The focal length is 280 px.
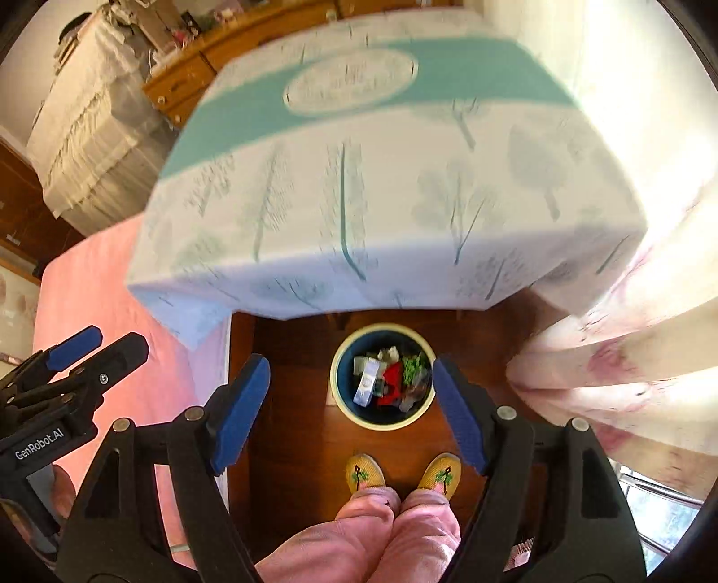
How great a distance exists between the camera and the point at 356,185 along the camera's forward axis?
255 mm

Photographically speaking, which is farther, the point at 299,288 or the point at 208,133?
the point at 208,133

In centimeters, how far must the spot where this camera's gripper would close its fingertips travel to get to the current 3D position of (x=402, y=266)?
12.5

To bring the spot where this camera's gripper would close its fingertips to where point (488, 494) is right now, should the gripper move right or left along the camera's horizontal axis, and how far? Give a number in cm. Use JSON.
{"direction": "right", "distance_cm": 3.2}

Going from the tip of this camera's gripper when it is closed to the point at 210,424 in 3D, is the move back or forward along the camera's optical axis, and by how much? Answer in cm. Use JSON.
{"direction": "back", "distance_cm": 5.7}

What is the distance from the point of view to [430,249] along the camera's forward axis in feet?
0.717

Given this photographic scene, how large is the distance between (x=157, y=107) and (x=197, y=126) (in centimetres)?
78.8

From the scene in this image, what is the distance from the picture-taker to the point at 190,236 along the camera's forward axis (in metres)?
0.302

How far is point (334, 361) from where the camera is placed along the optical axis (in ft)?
2.093

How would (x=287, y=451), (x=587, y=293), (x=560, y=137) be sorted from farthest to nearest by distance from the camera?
(x=287, y=451)
(x=587, y=293)
(x=560, y=137)

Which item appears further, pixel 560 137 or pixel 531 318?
pixel 531 318

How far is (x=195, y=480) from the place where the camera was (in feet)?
0.162

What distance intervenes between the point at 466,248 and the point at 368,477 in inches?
31.04

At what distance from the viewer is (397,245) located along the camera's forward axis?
22.4cm

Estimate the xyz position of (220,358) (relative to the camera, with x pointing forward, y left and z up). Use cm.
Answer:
(61.5, 32.7, -18.9)

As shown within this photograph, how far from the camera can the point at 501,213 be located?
207mm

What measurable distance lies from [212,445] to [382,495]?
0.765 m

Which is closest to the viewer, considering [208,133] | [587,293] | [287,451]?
[587,293]

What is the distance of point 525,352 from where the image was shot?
528 mm

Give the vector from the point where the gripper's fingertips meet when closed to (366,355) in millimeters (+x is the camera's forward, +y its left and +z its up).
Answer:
(620, -40, -165)

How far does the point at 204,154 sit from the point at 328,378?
2.456 feet

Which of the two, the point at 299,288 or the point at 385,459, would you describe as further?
the point at 385,459

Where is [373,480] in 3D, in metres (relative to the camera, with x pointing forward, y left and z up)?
(0.688, -0.066, -0.602)

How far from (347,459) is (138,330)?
718mm

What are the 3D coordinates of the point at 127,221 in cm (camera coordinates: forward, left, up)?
(63.0, 69.3, 19.1)

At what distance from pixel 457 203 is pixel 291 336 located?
0.836 meters

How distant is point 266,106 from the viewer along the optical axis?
1.184 ft
